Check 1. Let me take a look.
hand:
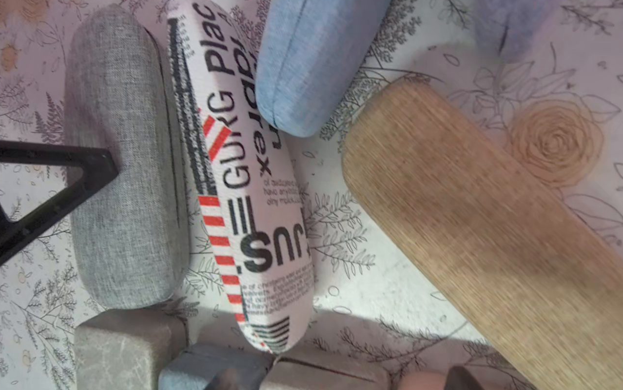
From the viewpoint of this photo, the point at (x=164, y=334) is 210 millimeters away.
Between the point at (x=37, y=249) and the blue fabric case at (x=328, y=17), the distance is 249 millimeters.
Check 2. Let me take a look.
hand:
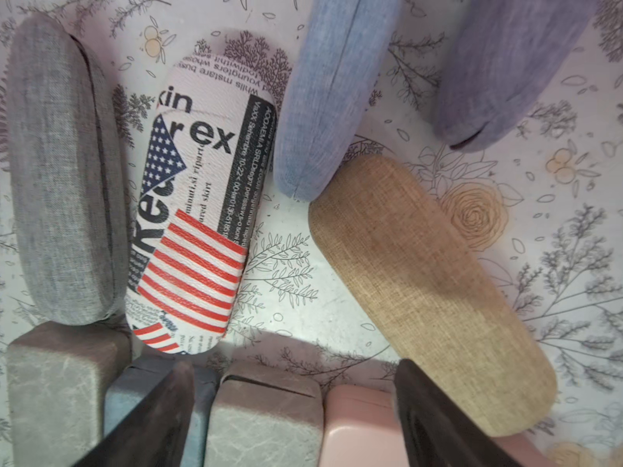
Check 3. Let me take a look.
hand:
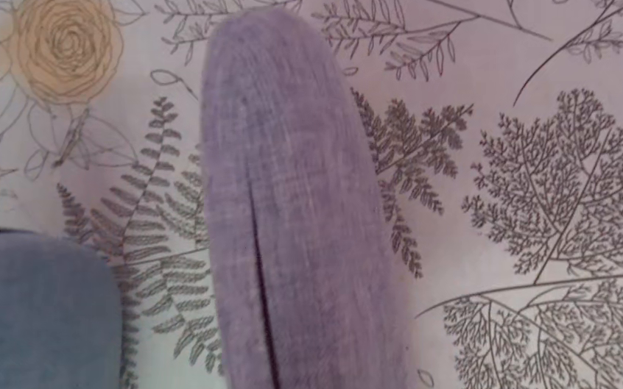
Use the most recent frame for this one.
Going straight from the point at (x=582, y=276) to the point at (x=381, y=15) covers 107 millimeters.
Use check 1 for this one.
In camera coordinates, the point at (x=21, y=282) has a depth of 253 millimeters.
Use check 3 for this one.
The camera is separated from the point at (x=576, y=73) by 159 millimeters.
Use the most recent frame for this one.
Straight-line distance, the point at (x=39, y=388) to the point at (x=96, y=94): 88 millimeters.
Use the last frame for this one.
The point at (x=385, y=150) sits 170 millimeters from the camera.
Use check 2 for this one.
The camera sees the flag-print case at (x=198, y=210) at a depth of 136 millimeters.
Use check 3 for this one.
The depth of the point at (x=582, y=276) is 152 millimeters.
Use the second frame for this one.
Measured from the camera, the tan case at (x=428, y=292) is 145 millimeters away.
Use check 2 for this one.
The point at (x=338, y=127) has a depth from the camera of 111 millimeters.
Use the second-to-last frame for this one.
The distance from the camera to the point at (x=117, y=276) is 154 millimeters.
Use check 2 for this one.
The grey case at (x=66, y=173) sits 129 millimeters from the camera.
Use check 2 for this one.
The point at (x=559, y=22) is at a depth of 103 millimeters.
